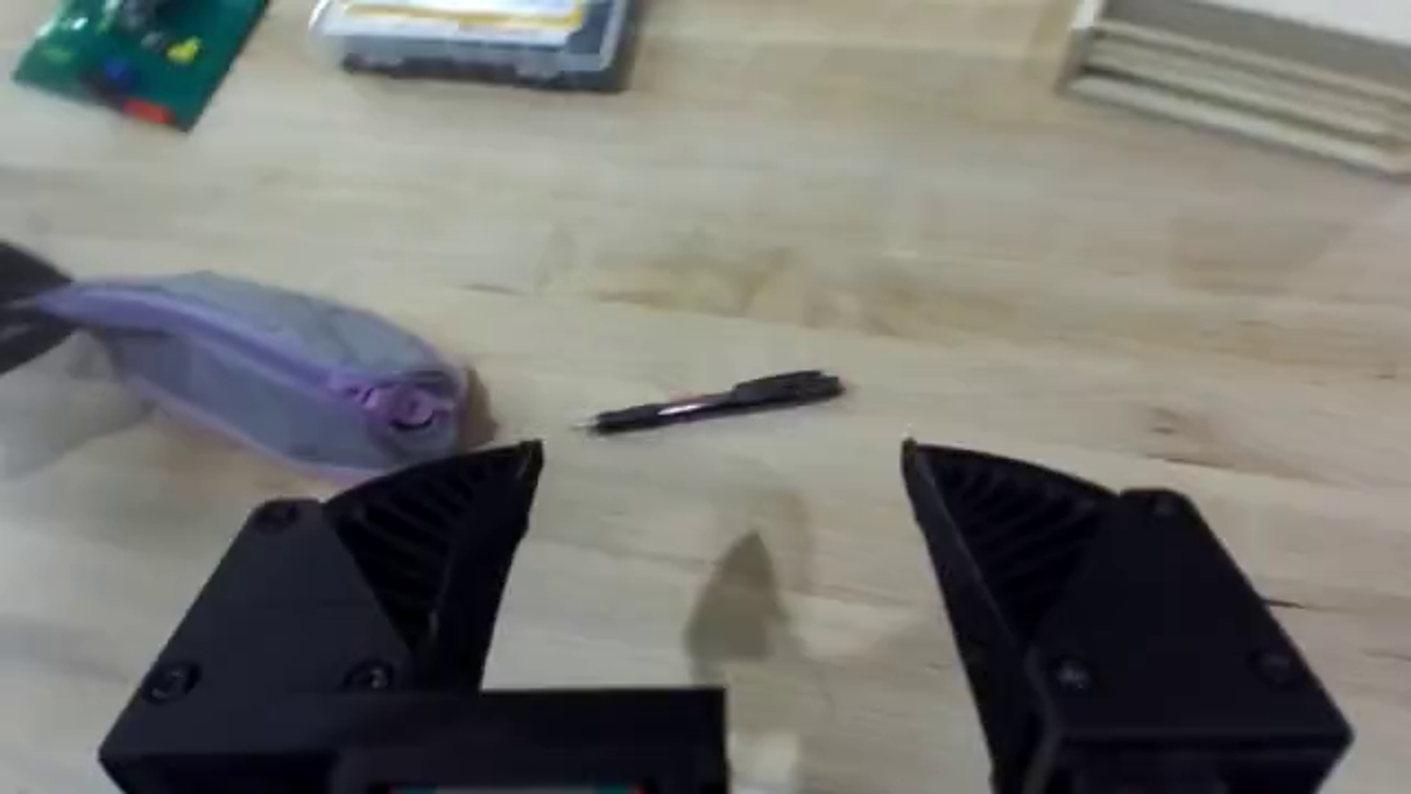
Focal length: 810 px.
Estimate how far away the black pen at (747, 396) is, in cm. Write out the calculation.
Physical span ≈ 13.5 cm
Endpoints: (584, 421), (841, 382)
Apparent span = √((841 − 584)² + (421 − 382)²) = 260 px
Depth = focal length × physical span ÷ apparent span = 810 × 13.5 ÷ 260 = 42.1 cm
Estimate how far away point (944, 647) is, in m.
0.372
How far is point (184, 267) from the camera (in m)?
0.500
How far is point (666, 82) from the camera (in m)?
0.492
